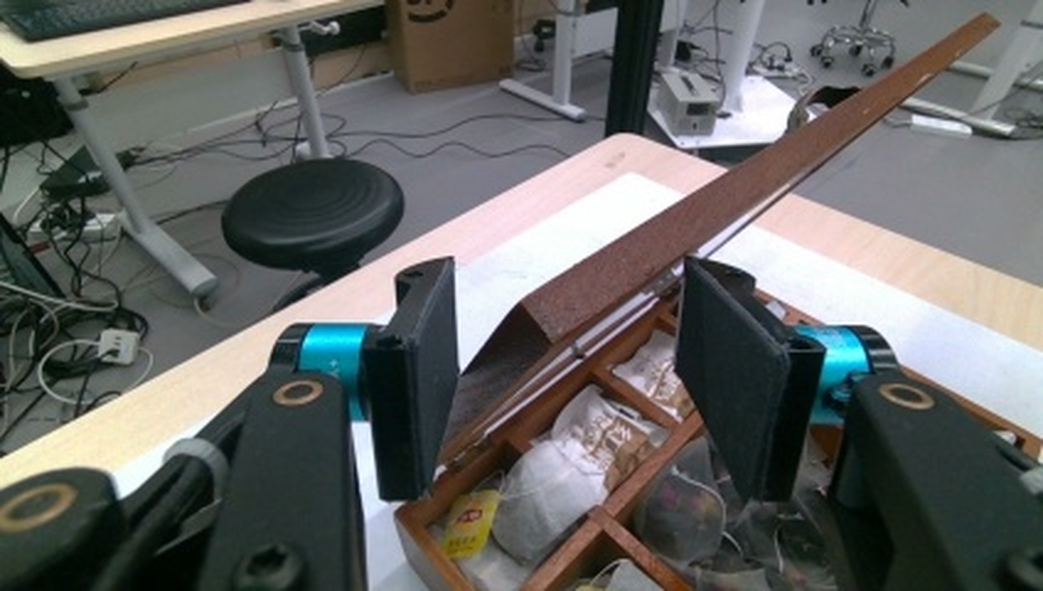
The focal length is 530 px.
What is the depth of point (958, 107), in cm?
223.8
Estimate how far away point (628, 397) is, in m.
0.279
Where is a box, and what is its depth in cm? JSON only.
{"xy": [451, 35], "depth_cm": 233.2}
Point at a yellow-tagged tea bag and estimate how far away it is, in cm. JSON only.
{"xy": [468, 523], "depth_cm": 23.7}
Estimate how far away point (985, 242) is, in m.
1.560
